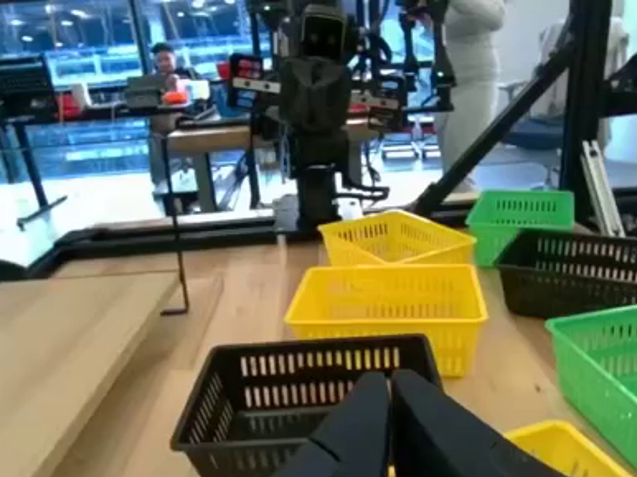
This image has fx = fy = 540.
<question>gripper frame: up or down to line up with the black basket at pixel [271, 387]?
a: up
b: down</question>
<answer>b</answer>
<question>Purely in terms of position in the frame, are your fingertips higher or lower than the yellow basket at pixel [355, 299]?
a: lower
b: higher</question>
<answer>a</answer>
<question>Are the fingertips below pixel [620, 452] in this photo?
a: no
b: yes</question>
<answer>a</answer>
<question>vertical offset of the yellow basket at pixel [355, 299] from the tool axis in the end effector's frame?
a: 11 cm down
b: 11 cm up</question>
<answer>a</answer>
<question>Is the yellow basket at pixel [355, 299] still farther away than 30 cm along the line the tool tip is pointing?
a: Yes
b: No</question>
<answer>a</answer>
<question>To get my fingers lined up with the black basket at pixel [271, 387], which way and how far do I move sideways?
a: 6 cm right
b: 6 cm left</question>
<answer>b</answer>
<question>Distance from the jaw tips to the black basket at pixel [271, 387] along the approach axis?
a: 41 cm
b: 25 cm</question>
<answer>b</answer>
